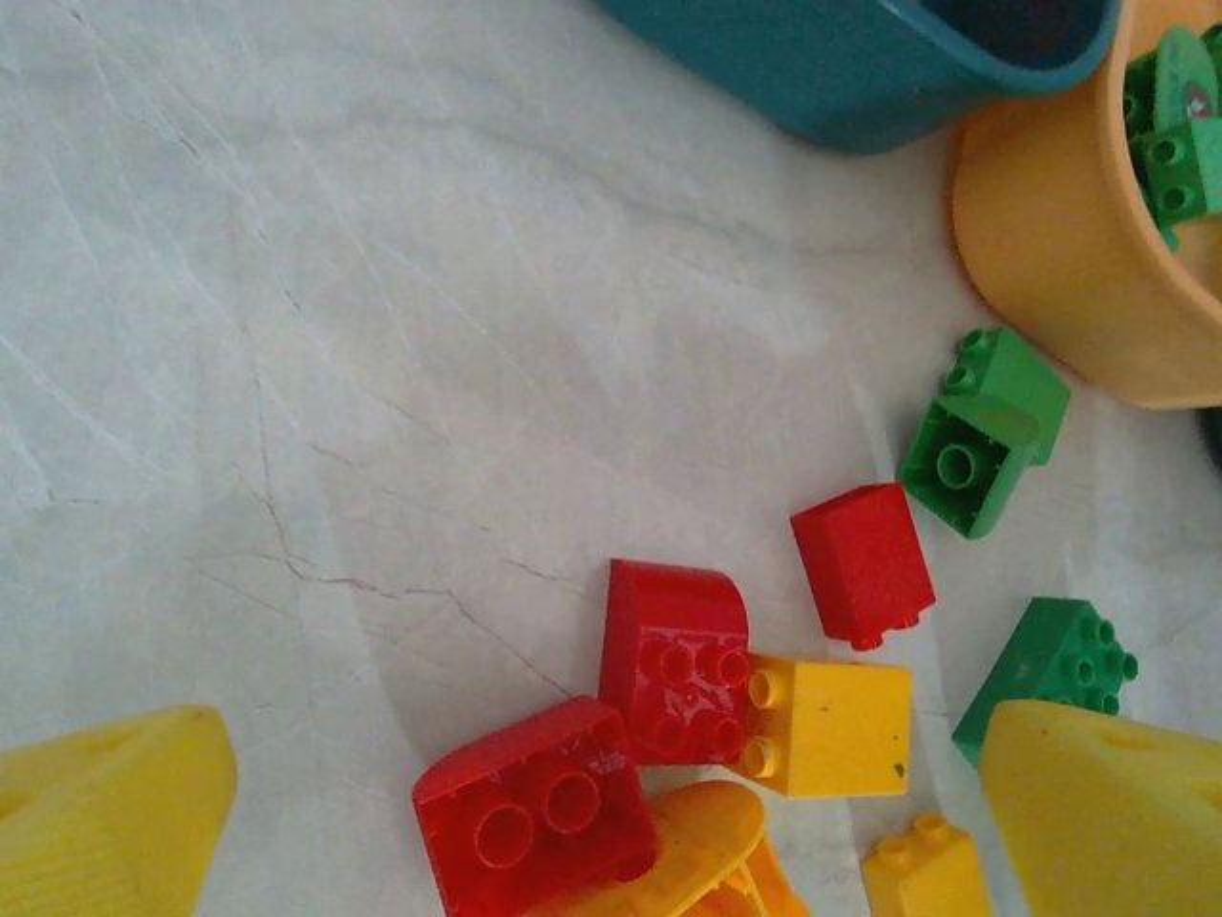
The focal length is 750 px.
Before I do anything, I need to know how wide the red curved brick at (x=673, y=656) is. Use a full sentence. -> The estimated width of the red curved brick at (x=673, y=656) is 37 mm.
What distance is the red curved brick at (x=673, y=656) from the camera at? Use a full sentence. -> In this image, the depth of the red curved brick at (x=673, y=656) is roughly 178 mm.
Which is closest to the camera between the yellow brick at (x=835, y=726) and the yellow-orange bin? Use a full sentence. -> Out of the yellow brick at (x=835, y=726) and the yellow-orange bin, closest to the camera is the yellow brick.
